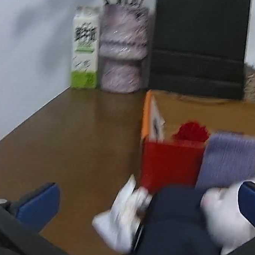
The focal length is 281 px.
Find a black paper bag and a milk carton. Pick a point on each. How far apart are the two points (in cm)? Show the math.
Black paper bag: pixel (200, 40), depth ≈ 71.6 cm
Milk carton: pixel (84, 48), depth ≈ 75.0 cm
Gap in the image plane ≈ 31.4 cm
Depth gap = 75.0 - 71.6 = 3.4 cm
Distance = √(gap in the image plane² + depth gap²) = √(31.4² + 3.4²) = 31.6 cm
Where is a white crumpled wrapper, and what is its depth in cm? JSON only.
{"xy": [122, 213], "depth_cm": 23.7}
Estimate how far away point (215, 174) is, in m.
0.290
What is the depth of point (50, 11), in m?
0.817
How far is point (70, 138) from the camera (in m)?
0.457
